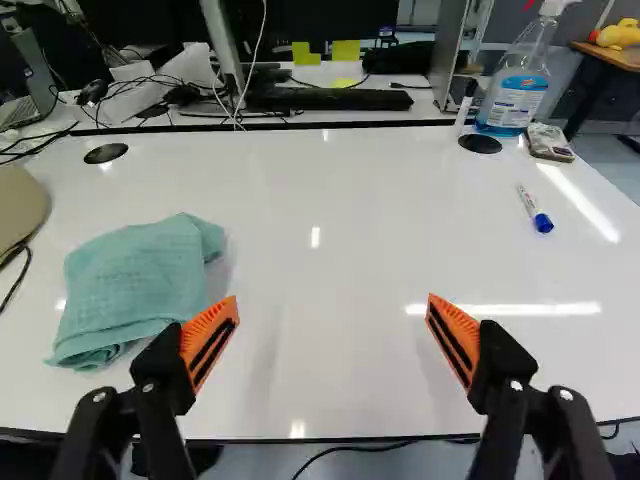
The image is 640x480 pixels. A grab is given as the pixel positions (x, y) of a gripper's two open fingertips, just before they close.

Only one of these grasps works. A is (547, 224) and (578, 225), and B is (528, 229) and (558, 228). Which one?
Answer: B

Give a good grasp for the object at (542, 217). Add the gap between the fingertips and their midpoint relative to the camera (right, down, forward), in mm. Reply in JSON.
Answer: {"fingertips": [[521, 206], [541, 210]], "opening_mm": 29, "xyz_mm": [324, -66, 380]}

